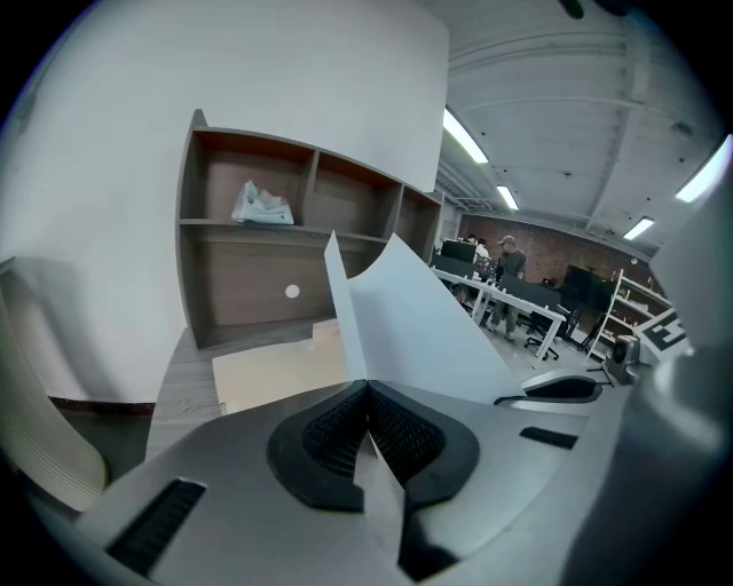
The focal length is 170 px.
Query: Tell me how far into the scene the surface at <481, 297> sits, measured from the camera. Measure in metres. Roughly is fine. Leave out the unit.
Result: 2.34
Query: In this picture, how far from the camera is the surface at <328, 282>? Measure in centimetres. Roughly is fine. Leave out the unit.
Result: 67
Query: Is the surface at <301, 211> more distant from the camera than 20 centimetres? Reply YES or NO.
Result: YES
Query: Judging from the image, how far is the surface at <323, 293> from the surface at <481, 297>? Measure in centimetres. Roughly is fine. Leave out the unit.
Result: 254
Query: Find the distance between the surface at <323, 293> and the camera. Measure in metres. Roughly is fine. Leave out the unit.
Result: 0.67
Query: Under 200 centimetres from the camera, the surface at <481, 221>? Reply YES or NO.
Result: NO
